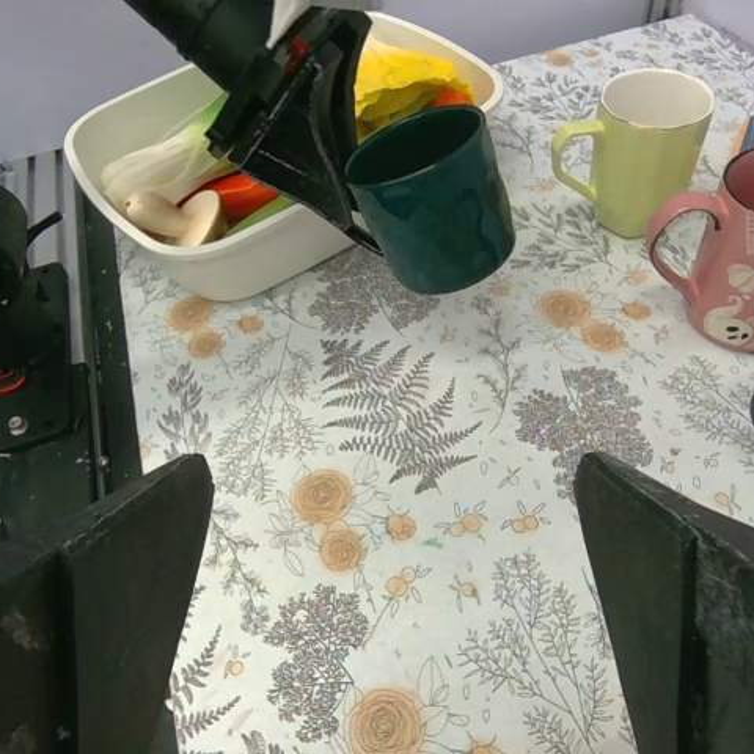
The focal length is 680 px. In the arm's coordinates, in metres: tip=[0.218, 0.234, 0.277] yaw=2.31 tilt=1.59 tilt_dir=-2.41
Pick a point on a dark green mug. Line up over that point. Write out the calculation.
Dark green mug: at (431, 189)
Going straight down, the gripper lands at: (433, 752)
Gap right in the picture ~ 0.014 m
Gap up in the picture ~ 0.236 m
Picture right, in the arm's axes = (cos(yaw), sin(yaw)) = (cos(2.31), sin(2.31)) = (-0.674, 0.739)
Picture up, in the arm's axes = (-sin(yaw), cos(yaw)) = (-0.739, -0.674)
Move = gap right * picture right + gap up * picture up = 0.014 * (-0.674, 0.739) + 0.236 * (-0.739, -0.674) = (-0.184, -0.149) m
New position = tip + move = (0.218, 0.234) + (-0.184, -0.149) = (0.034, 0.085) m
Distance to move = sqrt((-0.184)**2 + (-0.149)**2) = 0.237 m
Lined up before the move (within 0.02 m)? 0.237 >= 0.02, so no
